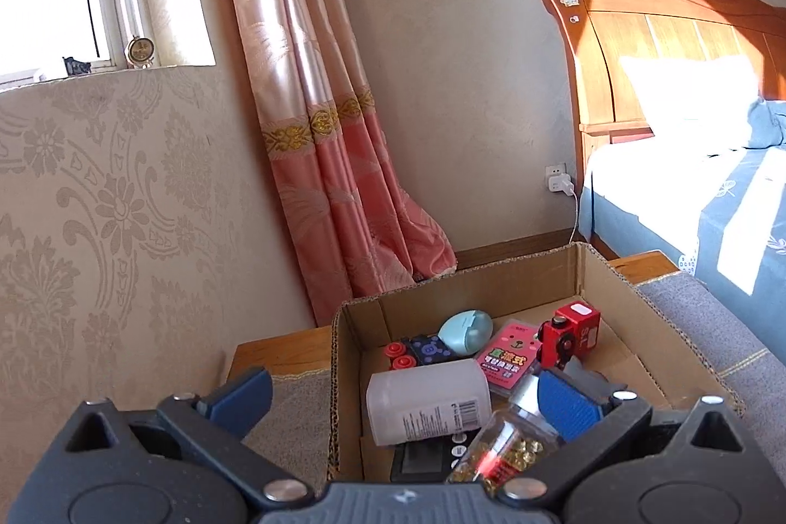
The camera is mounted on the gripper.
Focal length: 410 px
The cardboard box at (642, 349) is offset from the white bottle at (441, 399), in the camera's directions, by 17.6 cm right, 1.5 cm up and 4.7 cm forward.
To reach the pink card pack, the cardboard box at (642, 349) would have to move horizontally in the image, toward the left.
